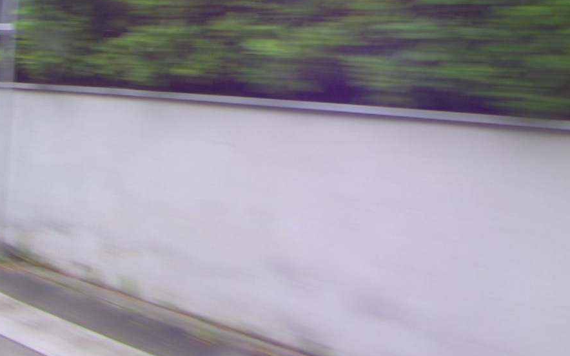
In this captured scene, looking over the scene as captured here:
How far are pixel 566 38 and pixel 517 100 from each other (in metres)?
0.43

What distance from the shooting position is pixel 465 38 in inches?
166

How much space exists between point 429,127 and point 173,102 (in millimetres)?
2339

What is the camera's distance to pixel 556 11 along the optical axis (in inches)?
129

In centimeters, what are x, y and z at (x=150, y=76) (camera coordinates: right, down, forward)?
(-109, -81, 541)

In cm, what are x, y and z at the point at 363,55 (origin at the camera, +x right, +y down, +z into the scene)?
(55, -81, 431)

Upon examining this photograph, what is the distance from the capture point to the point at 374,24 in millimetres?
4082

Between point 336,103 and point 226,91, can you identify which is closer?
point 336,103

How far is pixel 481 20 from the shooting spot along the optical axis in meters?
3.59

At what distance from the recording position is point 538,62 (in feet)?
11.2

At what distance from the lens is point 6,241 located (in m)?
7.00

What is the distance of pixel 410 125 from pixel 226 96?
217 cm

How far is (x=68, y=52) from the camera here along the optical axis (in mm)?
6258

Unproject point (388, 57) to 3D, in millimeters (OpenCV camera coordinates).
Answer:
(800, -885, 4789)

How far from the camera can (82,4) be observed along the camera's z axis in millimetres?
5830

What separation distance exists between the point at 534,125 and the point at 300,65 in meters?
1.73

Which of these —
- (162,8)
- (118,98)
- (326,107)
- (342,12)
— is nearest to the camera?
(342,12)

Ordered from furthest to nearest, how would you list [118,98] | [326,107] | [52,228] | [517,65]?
[52,228], [118,98], [326,107], [517,65]

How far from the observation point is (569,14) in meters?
3.34

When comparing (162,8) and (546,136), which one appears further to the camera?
(162,8)

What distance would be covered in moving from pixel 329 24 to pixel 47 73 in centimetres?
321

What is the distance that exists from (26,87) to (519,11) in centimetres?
559

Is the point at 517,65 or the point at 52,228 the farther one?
the point at 52,228
